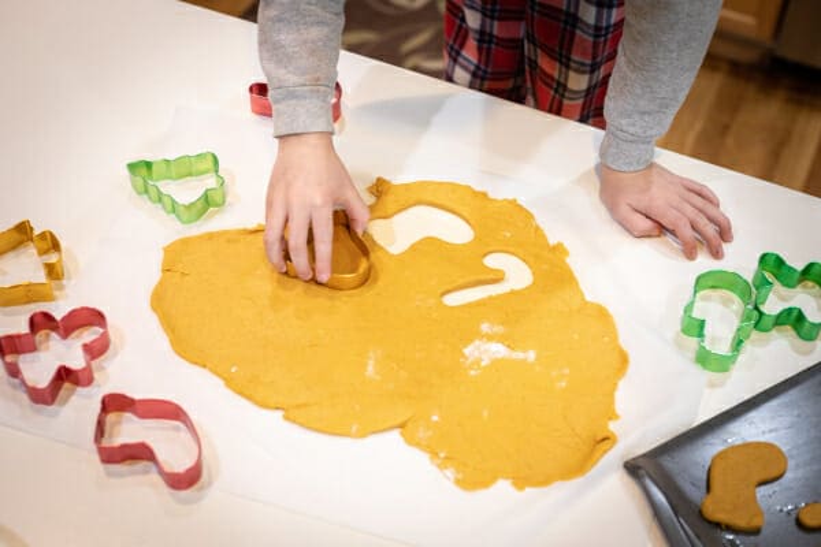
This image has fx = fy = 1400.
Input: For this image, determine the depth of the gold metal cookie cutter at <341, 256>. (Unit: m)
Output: Its depth is about 1.163 meters.
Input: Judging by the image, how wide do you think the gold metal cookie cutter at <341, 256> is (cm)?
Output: Maybe 7.5 centimeters.
